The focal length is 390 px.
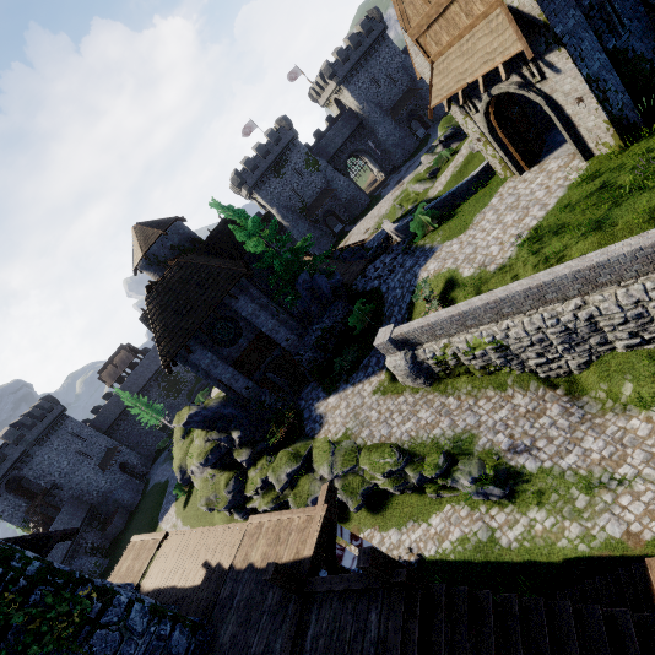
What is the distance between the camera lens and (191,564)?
14.3 metres

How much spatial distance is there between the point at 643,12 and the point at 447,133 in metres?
21.9

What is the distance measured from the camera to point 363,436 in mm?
18129

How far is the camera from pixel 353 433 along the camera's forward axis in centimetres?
1863

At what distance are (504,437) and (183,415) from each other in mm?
18579

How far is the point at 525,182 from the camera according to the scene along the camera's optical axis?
16.6m

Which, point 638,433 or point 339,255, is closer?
point 638,433

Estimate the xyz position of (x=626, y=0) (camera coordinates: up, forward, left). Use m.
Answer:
(9.92, 11.82, -9.07)

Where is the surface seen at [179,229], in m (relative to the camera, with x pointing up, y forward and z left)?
(8.17, 33.51, 12.40)

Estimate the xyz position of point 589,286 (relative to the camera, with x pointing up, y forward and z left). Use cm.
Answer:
(120, 1136, -771)

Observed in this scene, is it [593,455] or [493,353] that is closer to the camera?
[593,455]

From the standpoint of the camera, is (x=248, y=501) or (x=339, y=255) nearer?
(x=248, y=501)

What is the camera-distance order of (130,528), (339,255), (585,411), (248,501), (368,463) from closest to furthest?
(585,411), (368,463), (248,501), (339,255), (130,528)

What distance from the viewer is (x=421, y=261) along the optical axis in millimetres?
19880

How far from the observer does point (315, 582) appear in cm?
872

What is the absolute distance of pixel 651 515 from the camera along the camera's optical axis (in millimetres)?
9734

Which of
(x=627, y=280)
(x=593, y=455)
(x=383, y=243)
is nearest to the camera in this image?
(x=627, y=280)

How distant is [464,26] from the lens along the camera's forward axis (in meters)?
13.5

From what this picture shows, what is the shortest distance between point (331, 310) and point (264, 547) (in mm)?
14893

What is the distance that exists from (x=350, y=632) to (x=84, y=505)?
54134 mm

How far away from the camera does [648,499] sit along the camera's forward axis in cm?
1002

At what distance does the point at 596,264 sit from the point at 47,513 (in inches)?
2438

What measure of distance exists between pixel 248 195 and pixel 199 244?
2998cm
